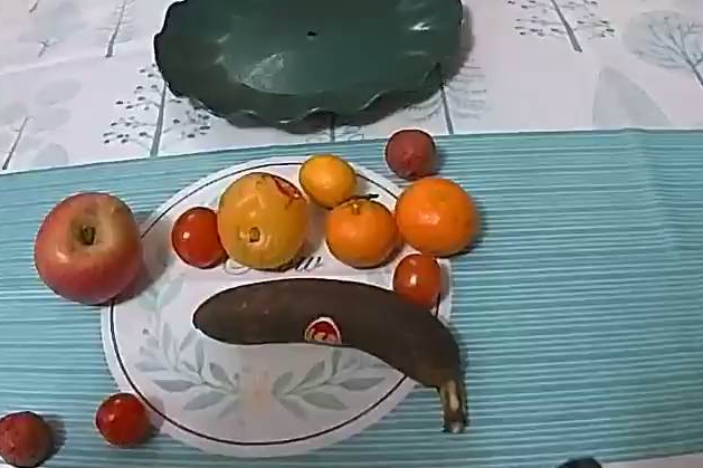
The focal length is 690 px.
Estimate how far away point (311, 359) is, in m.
0.367
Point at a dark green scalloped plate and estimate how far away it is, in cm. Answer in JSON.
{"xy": [304, 31], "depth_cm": 53.4}
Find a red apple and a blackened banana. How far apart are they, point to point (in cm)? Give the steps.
Red apple: pixel (87, 242), depth: about 38.6 cm
Blackened banana: pixel (311, 308), depth: about 35.2 cm
Difference in the image plane: about 13.2 cm
Depth difference = 38.6 - 35.2 = 3.4 cm
Total distance = sqrt(difference in the image plane^2 + depth difference^2) = sqrt(13.2^2 + 3.4^2) = 13.6 cm
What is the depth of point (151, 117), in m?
0.511
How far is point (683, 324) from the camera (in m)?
0.334
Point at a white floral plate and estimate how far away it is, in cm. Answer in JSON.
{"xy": [292, 399], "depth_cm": 35.5}
